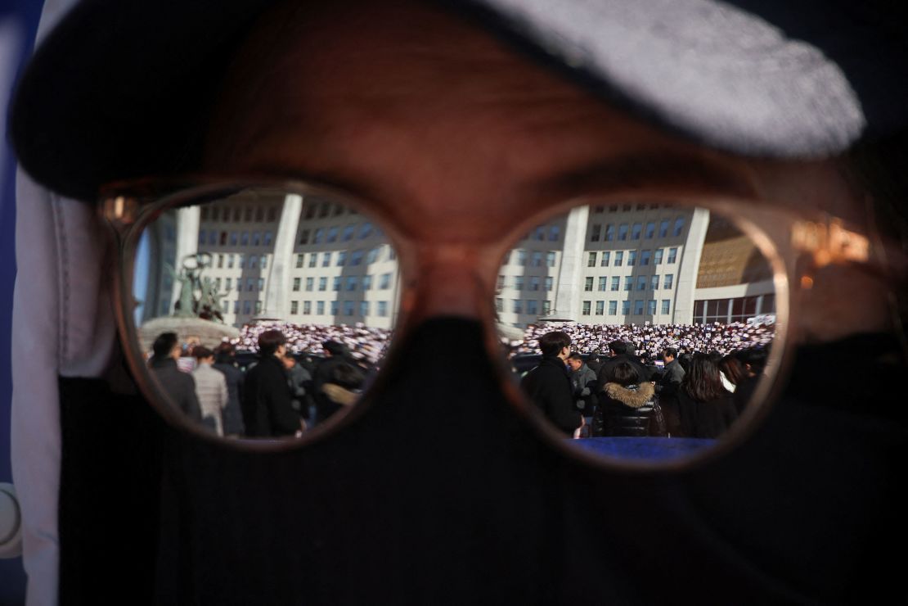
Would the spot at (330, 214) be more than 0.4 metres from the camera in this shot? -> No.
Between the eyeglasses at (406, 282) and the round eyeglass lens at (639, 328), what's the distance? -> 0.043 metres.
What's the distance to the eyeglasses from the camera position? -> 0.166 metres.
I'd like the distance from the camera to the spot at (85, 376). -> 0.177 metres.
